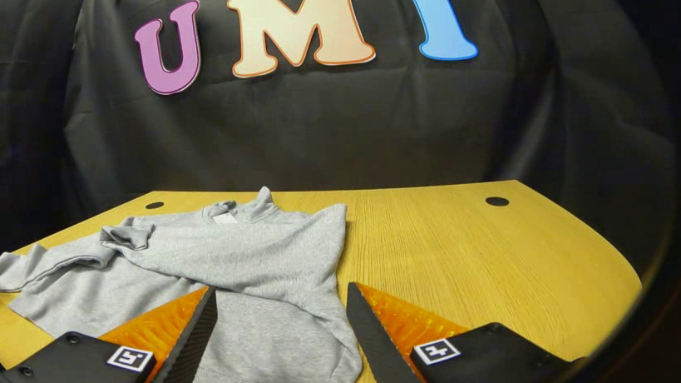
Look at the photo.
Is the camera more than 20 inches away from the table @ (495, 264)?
no
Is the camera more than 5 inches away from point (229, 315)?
yes
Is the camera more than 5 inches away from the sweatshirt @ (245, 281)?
yes
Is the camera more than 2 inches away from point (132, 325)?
yes
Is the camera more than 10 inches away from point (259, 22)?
yes
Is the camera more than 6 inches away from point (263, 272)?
yes
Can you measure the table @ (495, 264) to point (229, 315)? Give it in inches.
Approximately 13.5 inches.
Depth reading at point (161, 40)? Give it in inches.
The depth is 21.3 inches.
